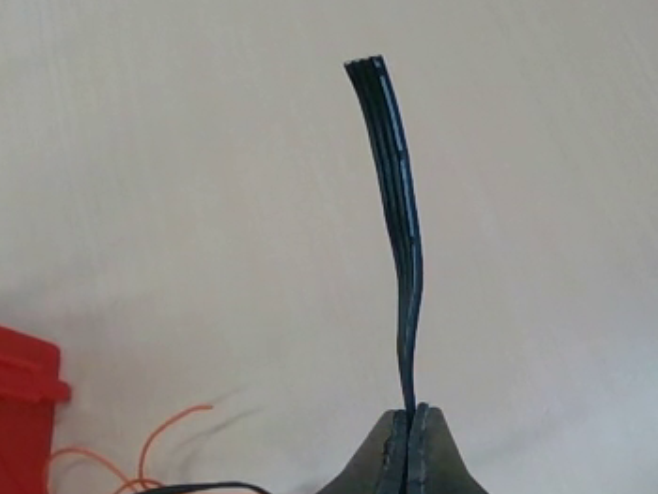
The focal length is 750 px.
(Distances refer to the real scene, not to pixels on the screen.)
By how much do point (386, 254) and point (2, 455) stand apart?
192 millimetres

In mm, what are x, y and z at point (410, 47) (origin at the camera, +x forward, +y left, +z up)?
(380, -42, 98)

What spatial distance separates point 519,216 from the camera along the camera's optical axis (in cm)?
32.8

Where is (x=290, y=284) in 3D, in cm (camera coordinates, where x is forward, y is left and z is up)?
(35.6, 1.7, -1.8)

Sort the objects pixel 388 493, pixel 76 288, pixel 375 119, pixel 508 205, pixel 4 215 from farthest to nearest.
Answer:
pixel 4 215 > pixel 76 288 > pixel 508 205 > pixel 375 119 > pixel 388 493

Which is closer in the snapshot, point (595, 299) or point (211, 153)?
point (595, 299)

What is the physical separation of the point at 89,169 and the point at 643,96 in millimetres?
285

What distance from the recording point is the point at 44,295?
40.3cm

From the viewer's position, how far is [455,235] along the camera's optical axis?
0.335 meters

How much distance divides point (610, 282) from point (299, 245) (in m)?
0.145

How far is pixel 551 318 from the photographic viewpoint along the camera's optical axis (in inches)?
12.05

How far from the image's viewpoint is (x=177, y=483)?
0.340 meters

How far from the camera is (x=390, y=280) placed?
33.9cm

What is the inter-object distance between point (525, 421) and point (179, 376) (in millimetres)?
164

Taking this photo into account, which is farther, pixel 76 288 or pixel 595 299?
pixel 76 288

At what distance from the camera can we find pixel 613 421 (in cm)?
28.2

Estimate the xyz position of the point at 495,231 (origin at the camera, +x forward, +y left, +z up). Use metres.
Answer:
(0.329, -0.075, 0.007)

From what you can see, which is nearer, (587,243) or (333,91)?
(587,243)

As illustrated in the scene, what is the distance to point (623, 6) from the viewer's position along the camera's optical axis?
347 millimetres

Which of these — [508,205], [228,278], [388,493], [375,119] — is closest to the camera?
[388,493]

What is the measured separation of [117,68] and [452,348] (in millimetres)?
251

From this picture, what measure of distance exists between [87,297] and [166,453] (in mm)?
95

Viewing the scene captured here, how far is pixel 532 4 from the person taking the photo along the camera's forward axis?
36.5 cm
